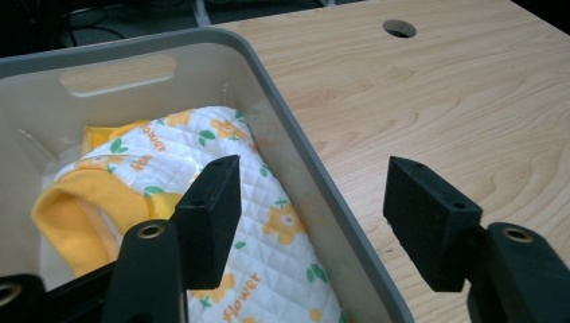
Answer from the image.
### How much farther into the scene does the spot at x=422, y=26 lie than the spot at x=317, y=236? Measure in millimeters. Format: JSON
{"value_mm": 248}

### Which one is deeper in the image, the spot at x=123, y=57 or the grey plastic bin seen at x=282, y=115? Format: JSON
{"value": "spot at x=123, y=57"}

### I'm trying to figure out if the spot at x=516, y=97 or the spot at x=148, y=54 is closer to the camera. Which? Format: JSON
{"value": "spot at x=148, y=54"}

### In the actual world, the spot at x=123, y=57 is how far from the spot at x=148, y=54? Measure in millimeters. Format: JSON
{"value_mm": 18}

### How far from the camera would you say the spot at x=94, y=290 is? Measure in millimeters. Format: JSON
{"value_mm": 64}

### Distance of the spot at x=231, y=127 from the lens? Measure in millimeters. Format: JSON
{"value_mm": 239}

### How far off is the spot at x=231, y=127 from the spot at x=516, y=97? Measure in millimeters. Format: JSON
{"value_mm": 346}

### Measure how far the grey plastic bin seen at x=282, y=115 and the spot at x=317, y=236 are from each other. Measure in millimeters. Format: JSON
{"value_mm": 80}

